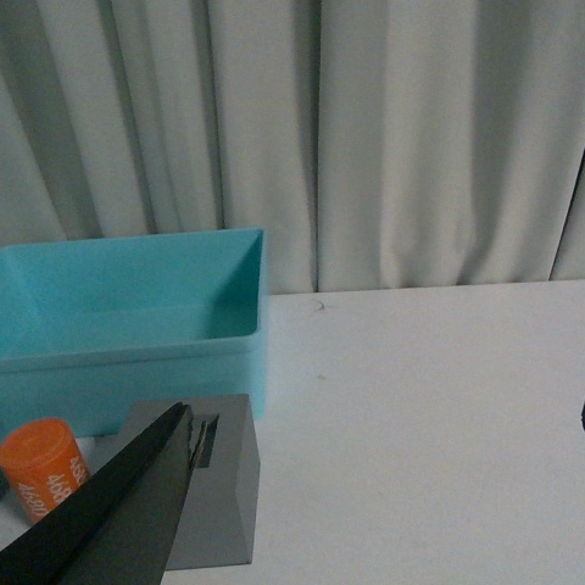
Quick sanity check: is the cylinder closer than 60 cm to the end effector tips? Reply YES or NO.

YES.

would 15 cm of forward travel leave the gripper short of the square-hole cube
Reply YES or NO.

NO.

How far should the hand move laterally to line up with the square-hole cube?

Left by 8.7 cm.

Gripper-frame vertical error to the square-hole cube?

Down by 18.0 cm.

